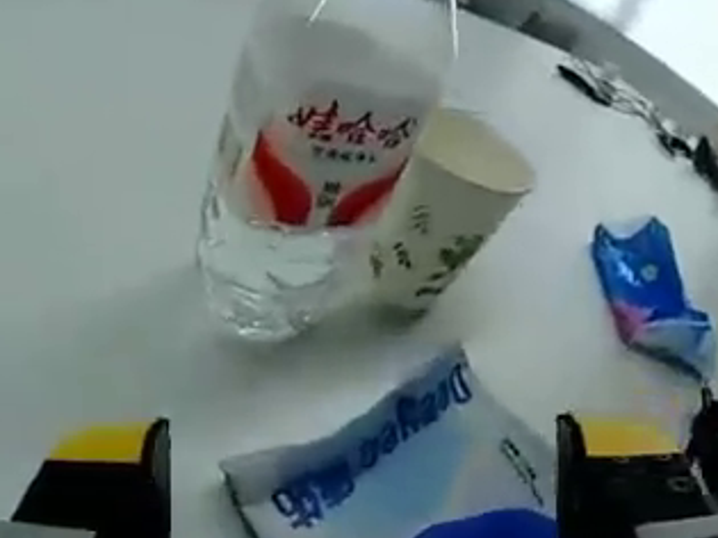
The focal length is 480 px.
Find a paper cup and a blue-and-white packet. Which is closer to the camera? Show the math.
Paper cup: pixel (466, 178), depth ≈ 17.0 cm
Blue-and-white packet: pixel (333, 504), depth ≈ 12.9 cm
Depths: 12.9 < 17.0
Answer: blue-and-white packet
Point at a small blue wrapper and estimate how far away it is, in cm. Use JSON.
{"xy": [657, 322], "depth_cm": 26.7}
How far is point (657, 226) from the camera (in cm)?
34.4
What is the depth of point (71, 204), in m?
0.195
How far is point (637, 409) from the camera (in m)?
0.228
